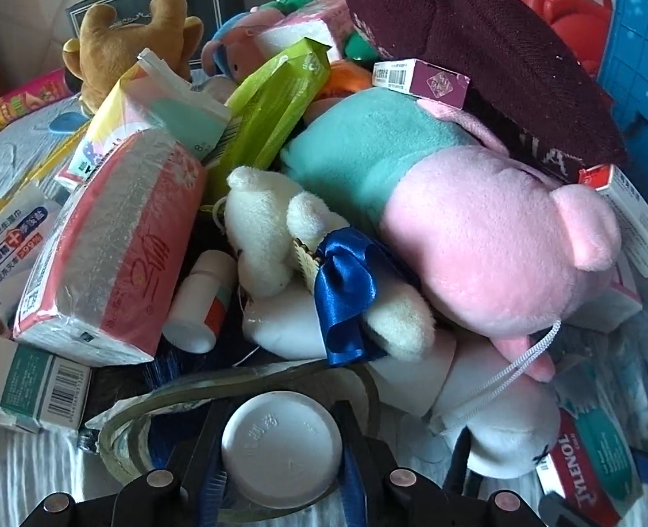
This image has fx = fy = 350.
Operator: I need to know which is nearer the camera, the spot at (382, 61) or the spot at (199, 74).
Robot: The spot at (382, 61).
Operator: I need to know which is nearer the camera, the spot at (143, 74) or the spot at (184, 36).
Robot: The spot at (143, 74).
Operator: I need to know which is nearer the camera, the spot at (308, 271) or the spot at (247, 30).
Robot: The spot at (308, 271).
Operator: Are the camera and the spot at (340, 162) separated by more than 8 centimetres? (Y/N)
Robot: Y.
Operator: distance the spot at (247, 30) and the spot at (184, 36)
No need to be exact.
Robot: 6 centimetres.
Operator: If you measured straight from the spot at (308, 271) to the spot at (382, 61) with a ruler, what would you get? No need to be exact.
Robot: 16 centimetres.
